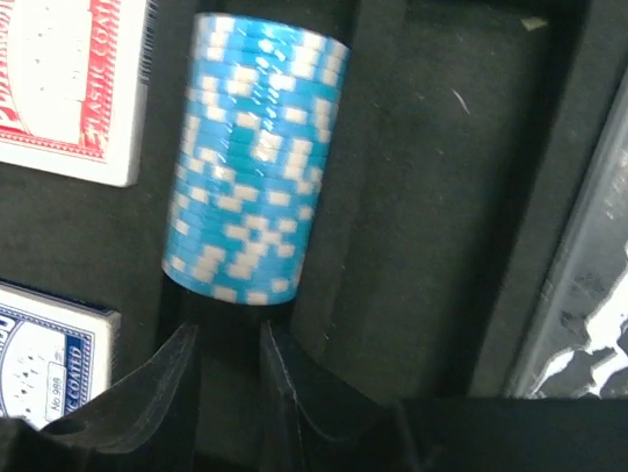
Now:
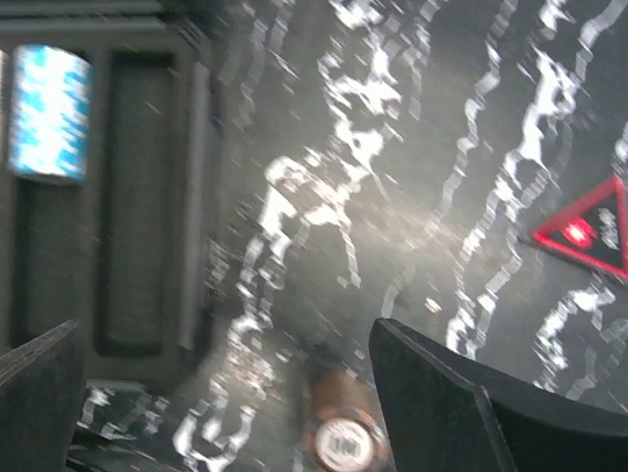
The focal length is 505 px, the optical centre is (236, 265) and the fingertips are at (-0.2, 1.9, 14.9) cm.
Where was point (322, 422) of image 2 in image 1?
out of view
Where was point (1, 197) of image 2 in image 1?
[138, 251]
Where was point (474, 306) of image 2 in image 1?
out of view
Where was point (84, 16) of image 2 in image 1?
out of view
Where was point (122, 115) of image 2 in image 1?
[393, 118]
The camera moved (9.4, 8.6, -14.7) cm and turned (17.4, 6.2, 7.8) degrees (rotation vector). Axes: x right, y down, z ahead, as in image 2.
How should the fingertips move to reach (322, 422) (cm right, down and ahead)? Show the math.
In image 1: out of view, so can't triangulate
Estimated depth ≈ 25.2 cm
Right of the camera = (x - centre x) × depth / focal length = (322 - 236) × 25.2 / 505 = 4.3 cm
Down from the camera = (y - centre y) × depth / focal length = (422 - 265) × 25.2 / 505 = 7.8 cm
Offset = (right, down, depth) - fingertips = (4.3, 7.8, 25.2) - (-0.2, 1.9, 14.9) = (4.5, 5.9, 10.3) cm
Would closing now pinch that exact spot? no
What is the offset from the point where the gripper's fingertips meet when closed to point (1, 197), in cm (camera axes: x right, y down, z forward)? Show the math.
In image 1: (138, 251)
Lens distortion: small
Without the rotation = (138, 251) rotated by (-17.4, -6.2, -7.8) degrees = (84, 428)
Parallax in y = 428 - 197 = 231 px
Pixels from centre = 428 - 265 = 163 px
Depth = (focal length × move down - pixels from centre × move ahead) / parallax = (505 × 8.6 - 163 × (-14.7)) / 231 = (4343 - (-2396.1)) / 231 = 6739.1 / 231 = 29.2 cm
Right of the camera = (x - centre x) × depth / focal length = (1 - 236) × 29.2 / 505 = -13.6 cm
Down from the camera = (y - centre y) × depth / focal length = (197 - 265) × 29.2 / 505 = -3.9 cm
Offset = (right, down, depth) - fingertips = (-13.6, -3.9, 29.2) - (-0.2, 1.9, 14.9) = (-13.4, -5.8, 14.3) cm
Would closing now pinch that exact spot? no
